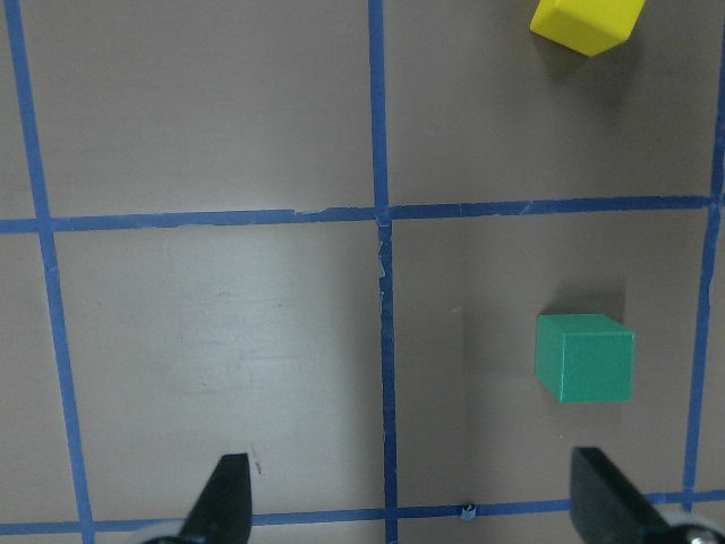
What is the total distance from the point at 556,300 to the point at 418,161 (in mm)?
144

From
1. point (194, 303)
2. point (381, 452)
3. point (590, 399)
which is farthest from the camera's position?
point (381, 452)

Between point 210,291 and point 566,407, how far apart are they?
0.923 feet

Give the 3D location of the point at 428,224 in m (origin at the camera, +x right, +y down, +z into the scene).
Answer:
(0.045, -0.035, 0.374)

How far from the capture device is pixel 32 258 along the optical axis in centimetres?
37.0

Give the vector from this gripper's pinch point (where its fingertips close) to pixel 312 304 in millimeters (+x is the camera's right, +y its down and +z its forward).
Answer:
(-51, -36, 222)

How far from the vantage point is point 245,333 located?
1.261 ft

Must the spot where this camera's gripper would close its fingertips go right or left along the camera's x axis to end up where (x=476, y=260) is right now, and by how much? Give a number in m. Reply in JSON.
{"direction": "right", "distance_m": 0.068}

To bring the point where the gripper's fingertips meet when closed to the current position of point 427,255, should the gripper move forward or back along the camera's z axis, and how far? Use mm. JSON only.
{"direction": "forward", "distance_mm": 217}

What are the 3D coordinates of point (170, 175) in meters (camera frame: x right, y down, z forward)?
(-0.134, -0.068, 0.362)

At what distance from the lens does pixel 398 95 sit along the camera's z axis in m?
0.357

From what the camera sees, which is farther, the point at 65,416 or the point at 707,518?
the point at 707,518

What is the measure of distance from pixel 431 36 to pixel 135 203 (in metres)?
0.231

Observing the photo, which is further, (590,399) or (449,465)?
(449,465)

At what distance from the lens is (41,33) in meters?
0.343

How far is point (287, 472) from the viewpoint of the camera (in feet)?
1.329

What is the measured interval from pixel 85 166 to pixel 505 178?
0.953 feet

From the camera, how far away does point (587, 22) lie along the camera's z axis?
0.306 meters

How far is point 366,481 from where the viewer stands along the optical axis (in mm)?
408

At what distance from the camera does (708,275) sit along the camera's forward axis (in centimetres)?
38.6

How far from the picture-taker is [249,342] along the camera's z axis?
1.265ft

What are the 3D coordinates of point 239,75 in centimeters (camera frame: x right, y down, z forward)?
(-8.4, -13.3, 35.2)

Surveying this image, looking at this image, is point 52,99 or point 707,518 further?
point 707,518

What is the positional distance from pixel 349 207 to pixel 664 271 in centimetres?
23.5

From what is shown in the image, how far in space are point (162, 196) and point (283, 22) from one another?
0.470 feet

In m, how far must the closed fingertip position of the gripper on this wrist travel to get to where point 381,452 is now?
0.257

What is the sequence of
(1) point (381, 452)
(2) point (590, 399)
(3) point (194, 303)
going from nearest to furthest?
(2) point (590, 399) → (3) point (194, 303) → (1) point (381, 452)
